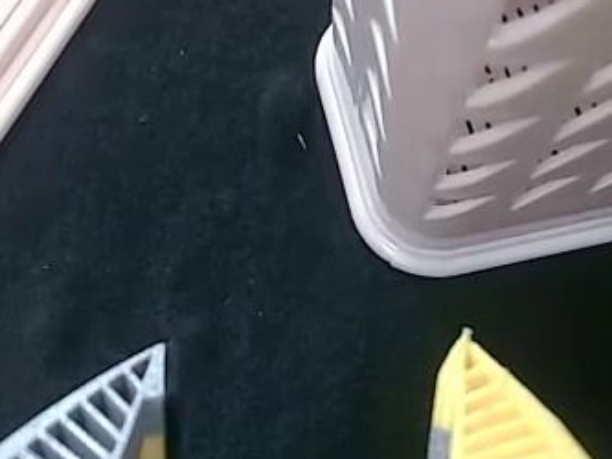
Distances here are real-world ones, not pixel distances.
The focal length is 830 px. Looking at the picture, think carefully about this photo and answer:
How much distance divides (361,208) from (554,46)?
0.272 ft

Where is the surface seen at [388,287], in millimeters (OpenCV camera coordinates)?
(18, 13, 190)

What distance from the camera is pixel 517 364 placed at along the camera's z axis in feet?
0.603

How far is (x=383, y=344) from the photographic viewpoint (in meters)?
0.186

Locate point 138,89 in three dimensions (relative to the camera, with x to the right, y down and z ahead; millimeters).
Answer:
(-42, -36, 208)

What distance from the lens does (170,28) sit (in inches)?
8.40

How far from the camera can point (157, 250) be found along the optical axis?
193 millimetres

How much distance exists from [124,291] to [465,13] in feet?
0.369

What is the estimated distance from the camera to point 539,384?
18.3cm

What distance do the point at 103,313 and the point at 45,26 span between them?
3.13 inches

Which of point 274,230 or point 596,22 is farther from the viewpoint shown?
point 274,230

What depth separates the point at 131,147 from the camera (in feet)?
0.664

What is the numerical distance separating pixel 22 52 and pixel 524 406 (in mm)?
155

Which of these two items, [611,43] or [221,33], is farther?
[221,33]

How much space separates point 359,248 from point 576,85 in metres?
0.076

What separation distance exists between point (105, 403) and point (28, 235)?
9.3 cm

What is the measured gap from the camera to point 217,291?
19.0 cm

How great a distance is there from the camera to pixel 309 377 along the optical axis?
7.22 inches

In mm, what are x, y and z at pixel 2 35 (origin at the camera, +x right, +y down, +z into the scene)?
(-79, -50, 210)

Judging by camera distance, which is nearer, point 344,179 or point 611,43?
point 611,43

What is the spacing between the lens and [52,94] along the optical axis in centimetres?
20.8
